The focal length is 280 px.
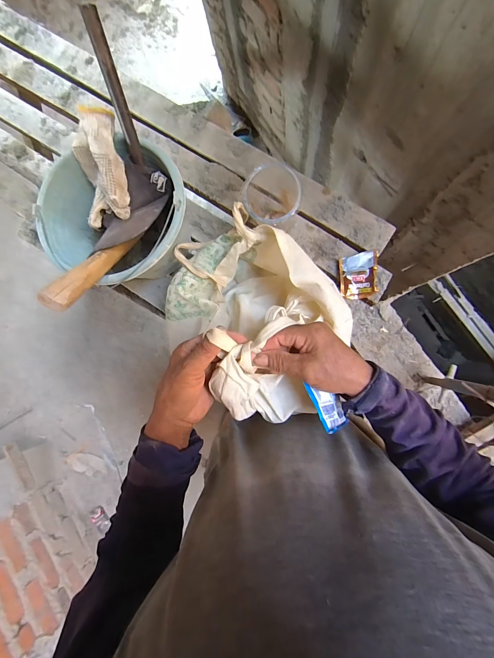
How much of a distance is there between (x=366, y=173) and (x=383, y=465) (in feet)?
2.54

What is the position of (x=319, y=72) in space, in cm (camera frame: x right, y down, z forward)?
(18.8, -65.7, 70.6)

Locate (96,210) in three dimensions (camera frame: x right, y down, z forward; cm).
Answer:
(-24.3, -19.3, 46.6)

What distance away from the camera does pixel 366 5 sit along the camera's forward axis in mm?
500

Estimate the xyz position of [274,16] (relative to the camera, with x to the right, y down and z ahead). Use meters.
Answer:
(0.080, -0.876, 0.773)

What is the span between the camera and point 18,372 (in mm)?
1581

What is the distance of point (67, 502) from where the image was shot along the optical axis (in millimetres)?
1467

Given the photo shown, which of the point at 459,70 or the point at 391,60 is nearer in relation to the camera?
the point at 459,70

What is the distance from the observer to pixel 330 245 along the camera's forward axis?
0.55 m

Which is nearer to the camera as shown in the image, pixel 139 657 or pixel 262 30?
pixel 139 657

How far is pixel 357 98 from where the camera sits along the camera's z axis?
648mm

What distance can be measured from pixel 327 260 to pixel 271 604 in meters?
0.51

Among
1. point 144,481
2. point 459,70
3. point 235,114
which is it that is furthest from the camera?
point 235,114

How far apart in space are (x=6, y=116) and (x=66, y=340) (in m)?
1.06

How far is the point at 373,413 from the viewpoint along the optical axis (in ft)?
1.08

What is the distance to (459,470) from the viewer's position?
303 millimetres

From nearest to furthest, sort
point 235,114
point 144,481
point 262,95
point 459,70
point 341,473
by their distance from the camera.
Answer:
1. point 341,473
2. point 144,481
3. point 459,70
4. point 262,95
5. point 235,114

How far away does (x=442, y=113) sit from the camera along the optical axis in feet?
1.59

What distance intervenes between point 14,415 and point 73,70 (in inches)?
63.20

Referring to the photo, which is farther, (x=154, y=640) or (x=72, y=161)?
(x=72, y=161)

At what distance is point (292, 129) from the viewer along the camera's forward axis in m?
1.05

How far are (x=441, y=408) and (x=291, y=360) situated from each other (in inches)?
49.66

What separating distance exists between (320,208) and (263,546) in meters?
0.55
